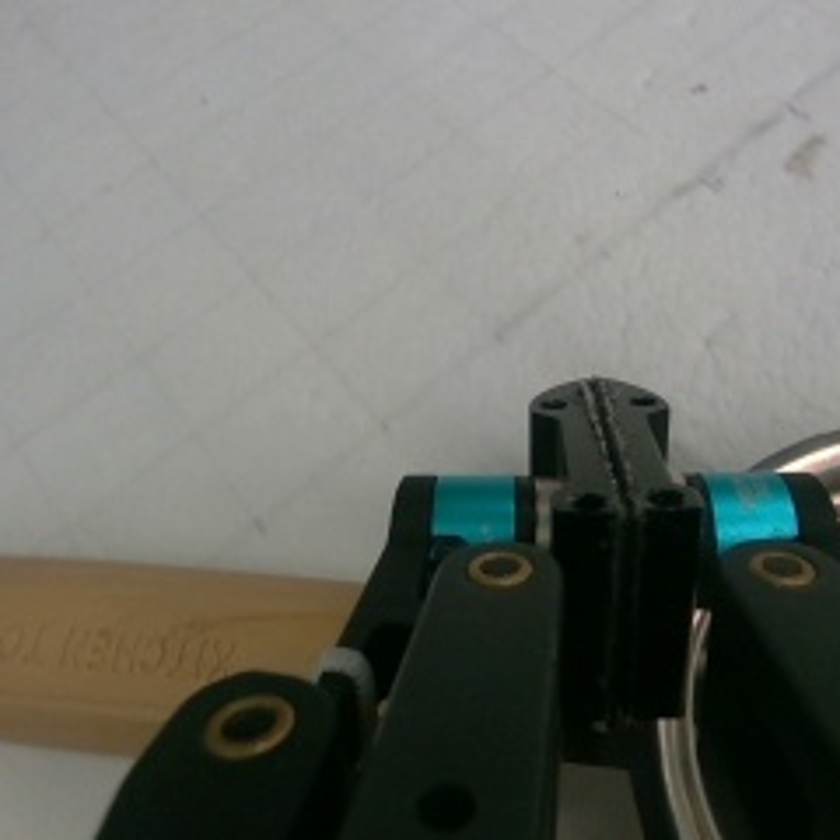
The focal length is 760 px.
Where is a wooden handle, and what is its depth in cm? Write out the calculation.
Position in the image: (43, 652)
Edges: (52, 743), (67, 561)
Span in the image = sqrt((67 - 52)^2 + (743 - 561)^2) = 183 px
True span ≈ 2.3 cm
Distance = focal length * true span / span in the image = 760 * 2.3 / 183 = 9.6 cm
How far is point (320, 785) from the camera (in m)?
0.052
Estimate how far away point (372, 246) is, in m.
0.133
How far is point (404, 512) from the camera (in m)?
0.082
